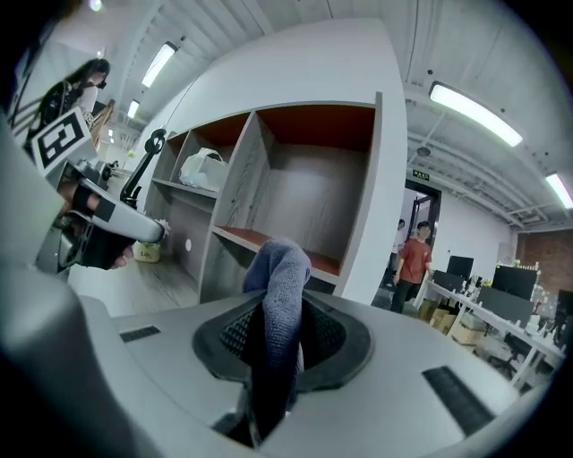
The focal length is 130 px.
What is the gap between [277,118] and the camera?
0.26 m

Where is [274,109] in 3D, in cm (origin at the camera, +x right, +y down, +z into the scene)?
(-2.6, -24.0, 23.0)

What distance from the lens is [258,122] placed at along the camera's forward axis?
26.6 cm

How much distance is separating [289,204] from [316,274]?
207mm

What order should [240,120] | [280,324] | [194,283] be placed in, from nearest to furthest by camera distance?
1. [280,324]
2. [240,120]
3. [194,283]

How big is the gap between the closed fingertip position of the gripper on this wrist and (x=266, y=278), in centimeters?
1.5

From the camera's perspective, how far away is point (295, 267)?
0.314 ft

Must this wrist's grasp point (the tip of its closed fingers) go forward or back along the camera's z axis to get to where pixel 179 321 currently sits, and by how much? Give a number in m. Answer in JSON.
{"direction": "back", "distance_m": 0.061}

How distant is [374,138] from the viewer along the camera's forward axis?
6.07 inches

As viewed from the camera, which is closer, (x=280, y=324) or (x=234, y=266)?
(x=280, y=324)

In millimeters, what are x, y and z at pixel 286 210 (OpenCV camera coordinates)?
(-2, -36, 340)

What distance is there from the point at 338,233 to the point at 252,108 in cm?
34.8

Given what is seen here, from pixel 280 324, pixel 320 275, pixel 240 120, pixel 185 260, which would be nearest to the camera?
pixel 280 324

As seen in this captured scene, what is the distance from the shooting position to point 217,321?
0.178ft

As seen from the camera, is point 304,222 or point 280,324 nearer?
point 280,324

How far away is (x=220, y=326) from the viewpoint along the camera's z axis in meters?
0.05

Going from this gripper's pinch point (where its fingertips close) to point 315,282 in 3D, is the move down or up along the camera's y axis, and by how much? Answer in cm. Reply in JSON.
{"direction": "down", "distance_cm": 7.6}

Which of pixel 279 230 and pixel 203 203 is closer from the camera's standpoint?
pixel 279 230

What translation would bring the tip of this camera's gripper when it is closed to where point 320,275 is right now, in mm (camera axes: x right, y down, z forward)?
(50, 12, 62)

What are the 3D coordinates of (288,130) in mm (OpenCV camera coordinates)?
(5, -232, 291)

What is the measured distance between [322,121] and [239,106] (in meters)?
0.49

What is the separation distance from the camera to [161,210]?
0.58 m

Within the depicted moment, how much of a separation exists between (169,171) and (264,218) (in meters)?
0.65

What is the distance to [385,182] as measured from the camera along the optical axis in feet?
0.83

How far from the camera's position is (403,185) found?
0.24 m

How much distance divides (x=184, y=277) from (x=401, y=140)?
0.82 metres

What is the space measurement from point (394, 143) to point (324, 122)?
18.6cm
